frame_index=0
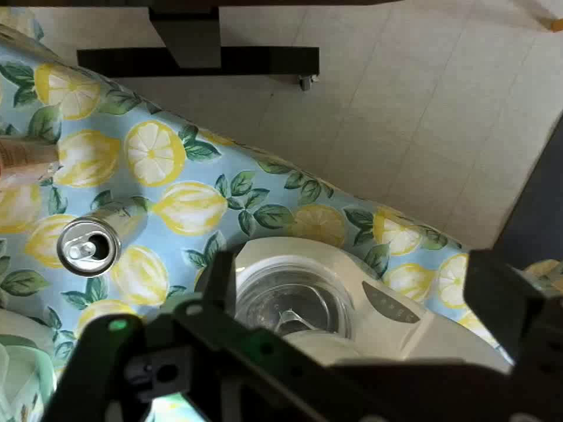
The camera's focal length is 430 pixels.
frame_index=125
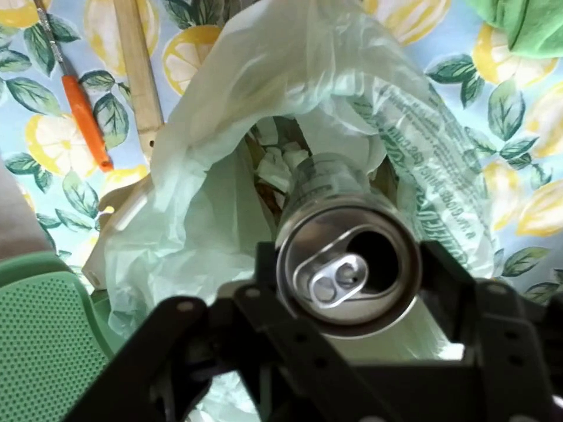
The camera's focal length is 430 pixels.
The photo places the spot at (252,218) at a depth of 368 mm.
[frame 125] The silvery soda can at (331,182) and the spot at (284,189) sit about 224 mm from each other.
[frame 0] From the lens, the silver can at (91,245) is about 389 mm away.
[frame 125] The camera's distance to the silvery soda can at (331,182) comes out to 181 mm.
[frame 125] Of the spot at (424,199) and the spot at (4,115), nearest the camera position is the spot at (424,199).
